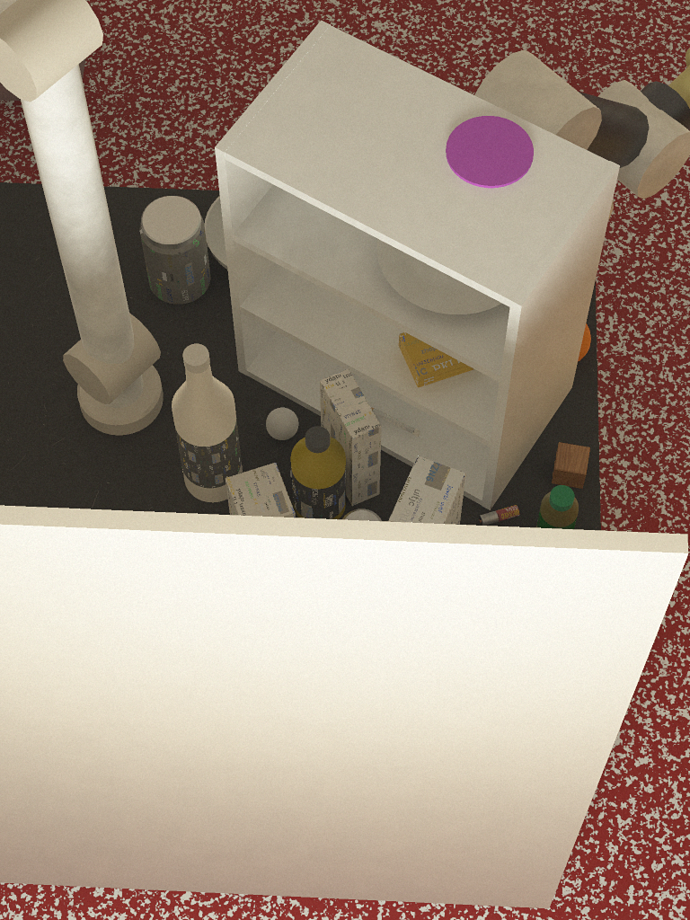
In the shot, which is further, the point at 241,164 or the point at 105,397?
the point at 105,397

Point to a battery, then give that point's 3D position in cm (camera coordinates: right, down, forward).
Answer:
(499, 515), at (19.6, 7.0, 227.1)

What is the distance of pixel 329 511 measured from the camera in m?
2.247

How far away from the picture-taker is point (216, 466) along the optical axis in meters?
2.213

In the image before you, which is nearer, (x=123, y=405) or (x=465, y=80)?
(x=123, y=405)

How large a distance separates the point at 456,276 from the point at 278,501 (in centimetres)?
41.9

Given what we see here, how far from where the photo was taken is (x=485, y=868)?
8.710 feet

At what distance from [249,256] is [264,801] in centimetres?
75.0

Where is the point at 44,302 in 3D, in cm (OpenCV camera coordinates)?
(-41.1, -21.6, 244.2)

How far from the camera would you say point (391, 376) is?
2189mm

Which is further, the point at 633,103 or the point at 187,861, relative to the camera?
the point at 187,861

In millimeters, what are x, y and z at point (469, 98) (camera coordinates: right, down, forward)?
(139, -405, 1999)

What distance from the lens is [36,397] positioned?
2371 millimetres

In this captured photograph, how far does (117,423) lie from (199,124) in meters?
1.422

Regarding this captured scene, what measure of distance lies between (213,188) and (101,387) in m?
1.358

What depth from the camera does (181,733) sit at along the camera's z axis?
2188mm

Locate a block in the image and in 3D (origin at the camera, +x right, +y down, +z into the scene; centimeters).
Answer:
(570, 465), at (28.8, 0.7, 227.4)

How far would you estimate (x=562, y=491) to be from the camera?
219.3cm

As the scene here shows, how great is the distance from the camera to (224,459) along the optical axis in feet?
7.239
